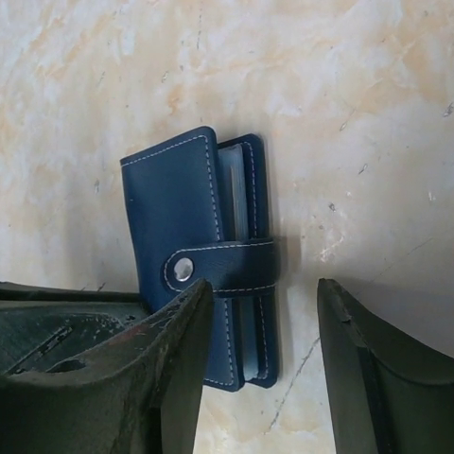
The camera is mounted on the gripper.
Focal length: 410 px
**Question:** Determine whether the gripper fingers lie to the left or right of the silver stud in image coordinates.
**Answer:** Right.

**Question:** Lateral avoidance of the blue wallet: which direction should the gripper move?
**Answer:** Right.

**Question:** Relative to the photo, should the blue wallet be pushed down or up so it arrives at the silver stud?
**Answer:** Down.

